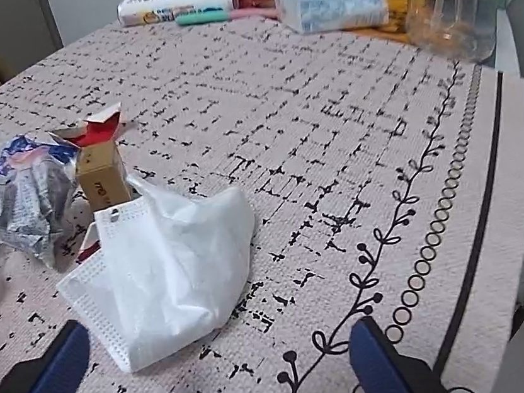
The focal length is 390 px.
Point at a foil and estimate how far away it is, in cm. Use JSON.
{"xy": [34, 206], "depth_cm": 21.2}
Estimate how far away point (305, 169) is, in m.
0.267
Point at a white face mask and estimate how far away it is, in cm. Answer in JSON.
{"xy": [167, 276], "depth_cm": 17.5}
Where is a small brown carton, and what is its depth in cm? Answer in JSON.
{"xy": [104, 182], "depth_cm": 23.6}
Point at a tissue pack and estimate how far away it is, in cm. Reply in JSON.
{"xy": [327, 1], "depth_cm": 42.1}
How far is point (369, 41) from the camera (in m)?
0.418
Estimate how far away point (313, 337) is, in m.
0.180
